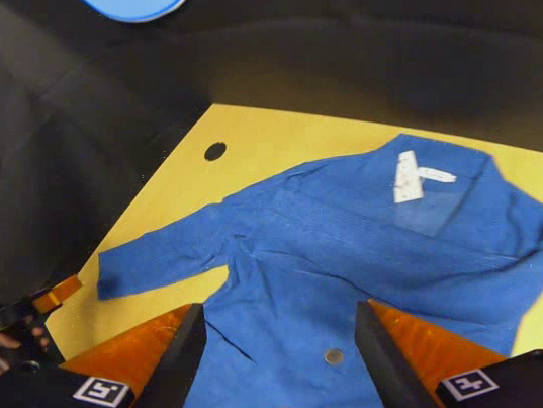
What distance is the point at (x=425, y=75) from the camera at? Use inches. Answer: I'd estimate 13.8 inches.
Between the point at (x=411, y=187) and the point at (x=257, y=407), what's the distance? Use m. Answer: Looks like 0.407 meters.
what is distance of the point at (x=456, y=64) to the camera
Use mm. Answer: Approximately 302 millimeters.
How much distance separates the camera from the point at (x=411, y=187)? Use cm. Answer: It's 43.6 centimeters away.
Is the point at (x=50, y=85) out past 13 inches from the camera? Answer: yes
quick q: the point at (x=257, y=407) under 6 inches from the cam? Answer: no
